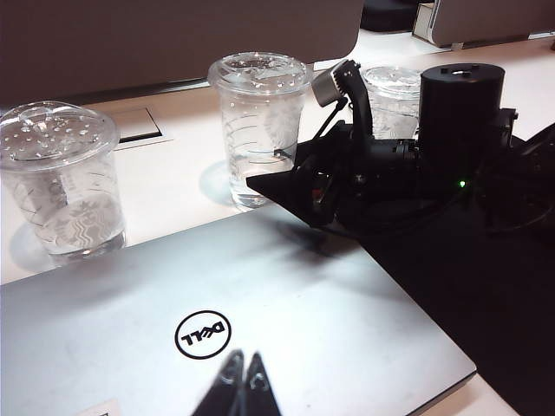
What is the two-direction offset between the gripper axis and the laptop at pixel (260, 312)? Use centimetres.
1.1 centimetres to the left and 13.8 centimetres down.
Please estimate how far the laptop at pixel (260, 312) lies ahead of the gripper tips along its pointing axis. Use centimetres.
16.3 centimetres.
